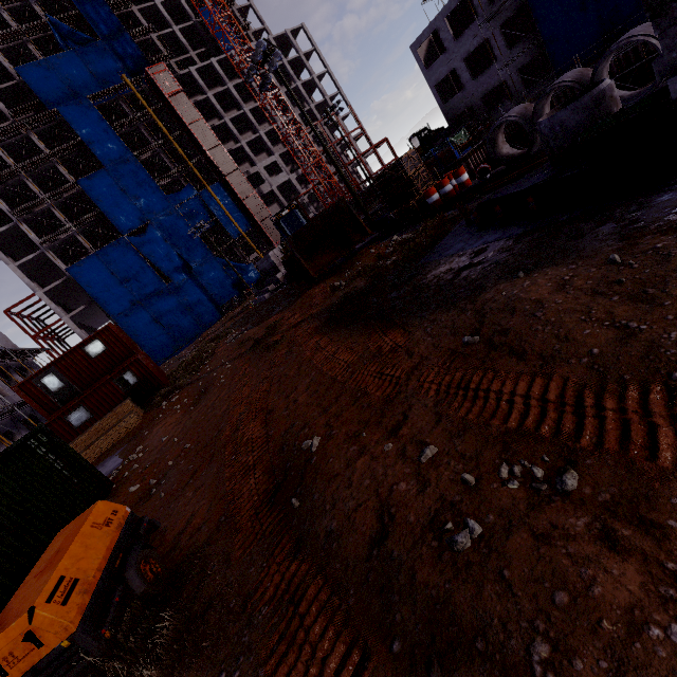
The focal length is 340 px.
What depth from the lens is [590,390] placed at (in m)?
2.92

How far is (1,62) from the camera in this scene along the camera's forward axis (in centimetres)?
4428

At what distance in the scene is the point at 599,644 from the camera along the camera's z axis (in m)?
1.55

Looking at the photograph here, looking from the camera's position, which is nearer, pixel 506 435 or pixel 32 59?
pixel 506 435

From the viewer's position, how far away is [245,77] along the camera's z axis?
18.7 m

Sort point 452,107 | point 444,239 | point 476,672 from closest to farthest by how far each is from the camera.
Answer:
1. point 476,672
2. point 444,239
3. point 452,107

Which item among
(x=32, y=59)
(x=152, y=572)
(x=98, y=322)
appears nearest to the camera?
(x=152, y=572)

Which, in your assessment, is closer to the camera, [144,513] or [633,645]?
[633,645]

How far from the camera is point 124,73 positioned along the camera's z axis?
4525 centimetres

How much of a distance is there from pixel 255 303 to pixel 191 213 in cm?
2657

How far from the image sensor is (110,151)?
4456cm

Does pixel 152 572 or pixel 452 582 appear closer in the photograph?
pixel 452 582

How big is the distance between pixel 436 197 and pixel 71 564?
16.2 meters

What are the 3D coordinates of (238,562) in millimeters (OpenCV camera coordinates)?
(-1157, 2590, 3918)

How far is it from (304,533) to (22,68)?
67.6 m

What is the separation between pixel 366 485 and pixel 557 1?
3953 centimetres

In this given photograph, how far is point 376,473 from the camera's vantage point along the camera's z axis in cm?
351

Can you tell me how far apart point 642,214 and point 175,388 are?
18.7m

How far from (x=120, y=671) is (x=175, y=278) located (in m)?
50.4

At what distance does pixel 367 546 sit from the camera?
2.87m

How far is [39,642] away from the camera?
10.2ft

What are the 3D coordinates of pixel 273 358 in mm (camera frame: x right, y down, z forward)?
(-2086, 627, 10852)

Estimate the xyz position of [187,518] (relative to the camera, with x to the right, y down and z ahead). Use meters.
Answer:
(-2.54, 3.04, 5.71)
